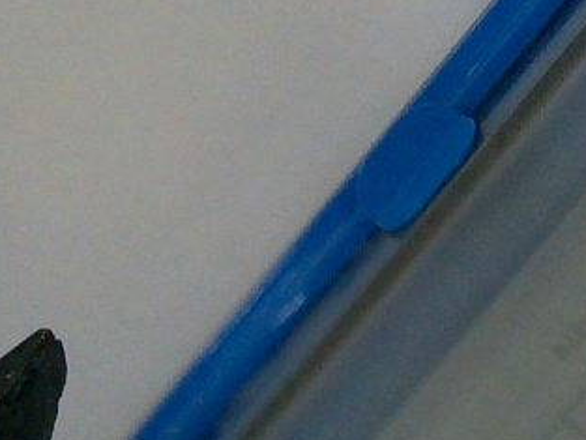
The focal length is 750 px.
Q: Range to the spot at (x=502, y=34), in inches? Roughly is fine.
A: 18 inches, roughly.
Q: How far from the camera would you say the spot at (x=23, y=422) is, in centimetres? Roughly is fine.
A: The depth is 9 centimetres.
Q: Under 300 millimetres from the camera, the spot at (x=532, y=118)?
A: nope
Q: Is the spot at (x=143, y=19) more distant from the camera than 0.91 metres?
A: nope
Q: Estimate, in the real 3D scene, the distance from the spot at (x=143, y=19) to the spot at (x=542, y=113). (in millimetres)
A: Approximately 238 millimetres.
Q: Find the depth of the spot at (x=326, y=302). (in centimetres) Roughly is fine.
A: It's roughly 45 centimetres from the lens.
